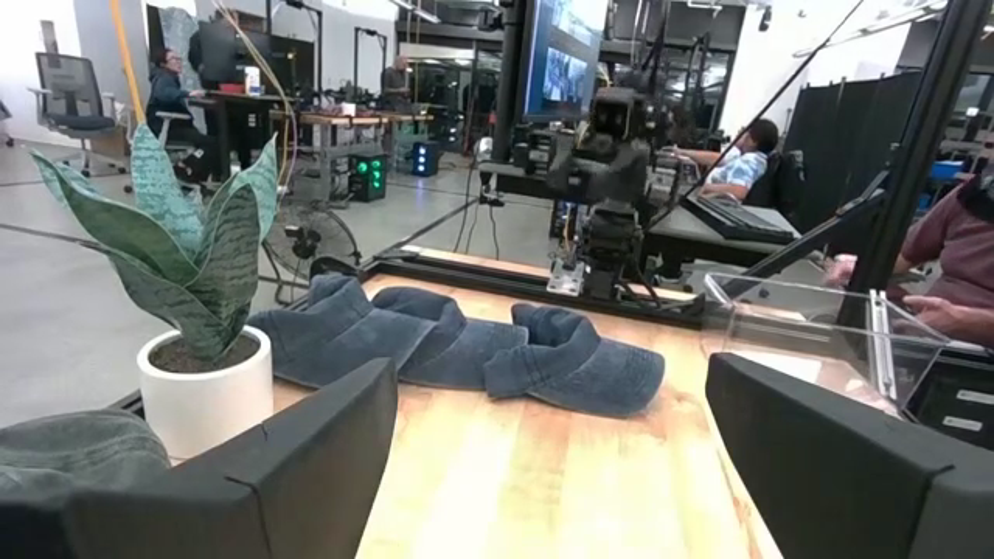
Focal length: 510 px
If this image were rotated 180 degrees, which side of the stitched brim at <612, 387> would the gripper be on, left or right?

right

Scanning the camera image from right to left, does the stitched brim show up later than the gripper?

no

Compared with the spot now at the image centre, does the blue denim cap at <333, 336> slip out of the picture later or earlier when the camera turns right?

earlier

